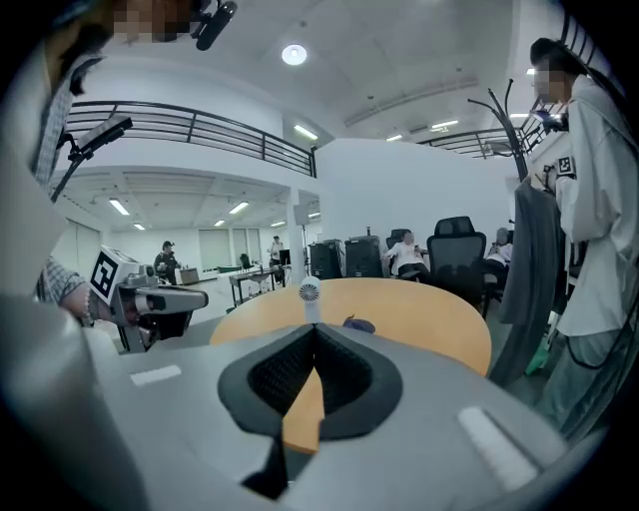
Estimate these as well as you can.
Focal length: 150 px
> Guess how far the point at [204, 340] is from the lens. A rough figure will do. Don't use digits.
five feet
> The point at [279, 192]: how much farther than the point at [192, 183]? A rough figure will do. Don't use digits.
five feet
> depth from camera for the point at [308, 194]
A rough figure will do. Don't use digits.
eleven feet
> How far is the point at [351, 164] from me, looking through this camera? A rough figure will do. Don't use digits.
ten feet
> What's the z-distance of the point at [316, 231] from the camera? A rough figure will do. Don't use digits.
twenty feet
